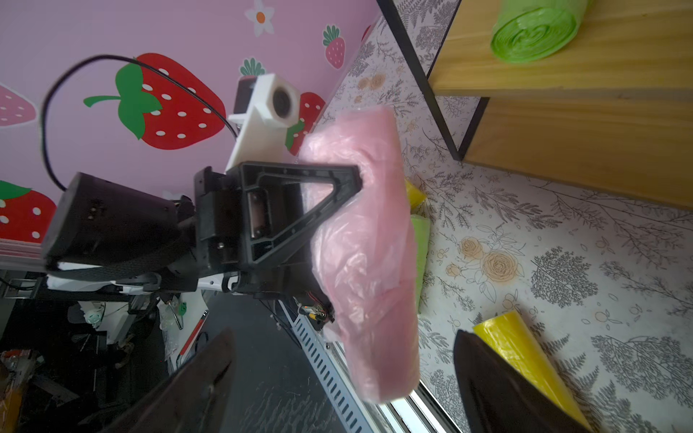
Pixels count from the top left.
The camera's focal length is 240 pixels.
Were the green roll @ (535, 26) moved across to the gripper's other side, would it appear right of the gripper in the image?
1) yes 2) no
2

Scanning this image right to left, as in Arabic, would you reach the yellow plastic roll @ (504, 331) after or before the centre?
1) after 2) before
2

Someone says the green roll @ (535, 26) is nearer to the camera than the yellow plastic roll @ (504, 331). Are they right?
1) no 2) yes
2

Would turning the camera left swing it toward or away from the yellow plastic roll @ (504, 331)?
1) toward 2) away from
2

